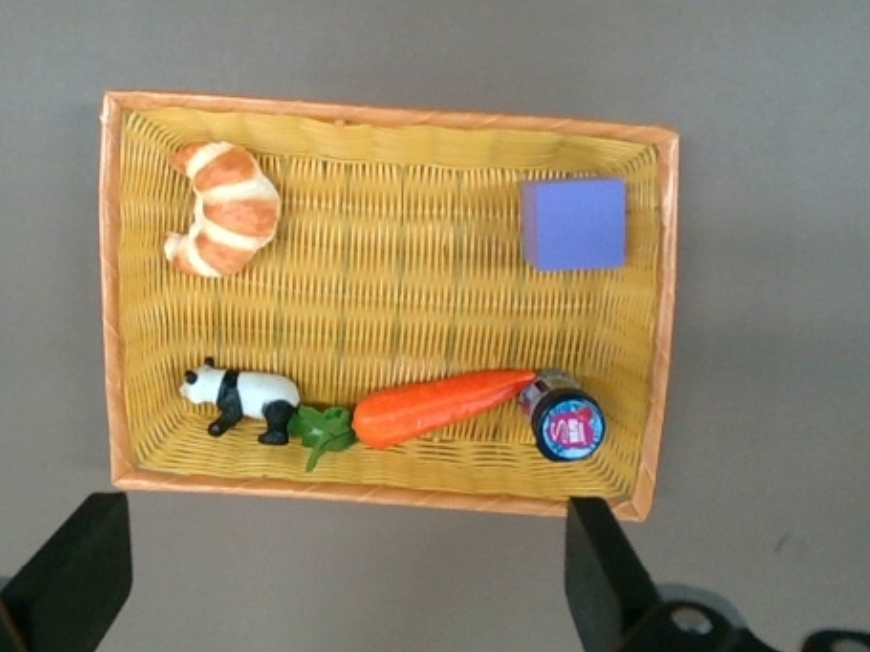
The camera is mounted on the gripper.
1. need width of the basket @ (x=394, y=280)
276 millimeters
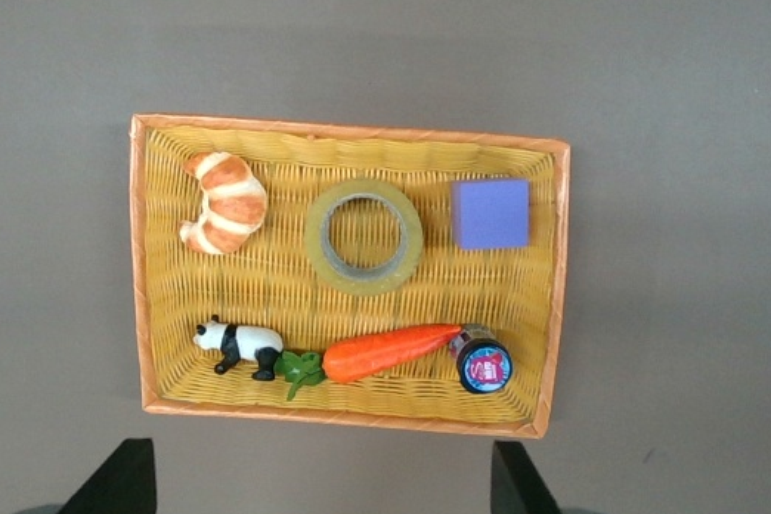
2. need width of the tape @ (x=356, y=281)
109 millimeters
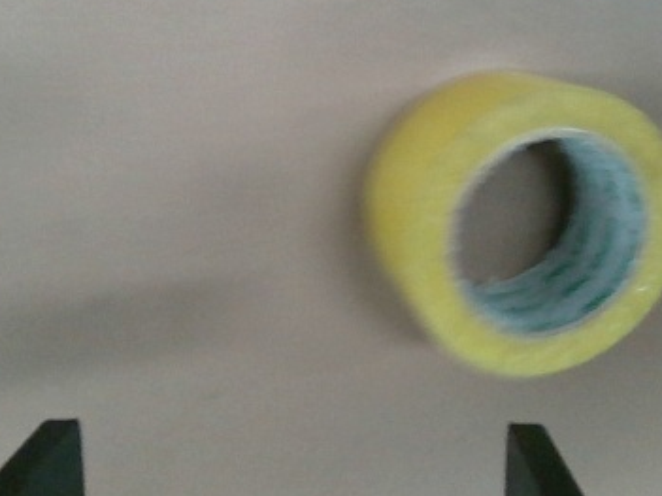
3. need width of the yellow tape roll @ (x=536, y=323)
107 millimeters
